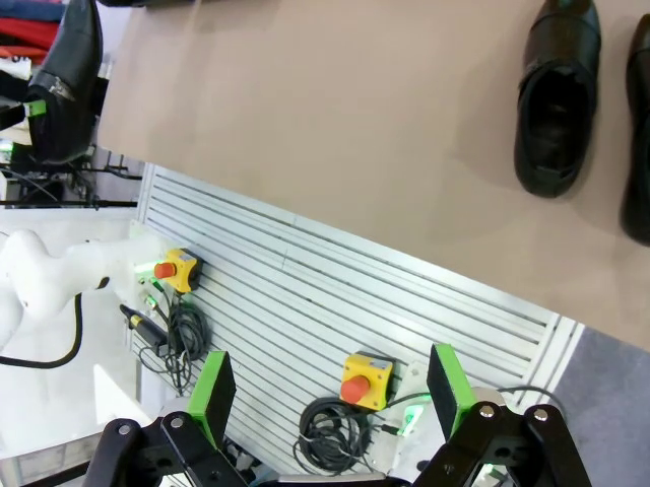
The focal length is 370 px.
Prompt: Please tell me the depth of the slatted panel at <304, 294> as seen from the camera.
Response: Approximately 68.8 centimeters

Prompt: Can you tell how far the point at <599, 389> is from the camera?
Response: Approximately 101.4 centimeters

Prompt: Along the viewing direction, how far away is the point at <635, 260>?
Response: Approximately 31.1 centimeters

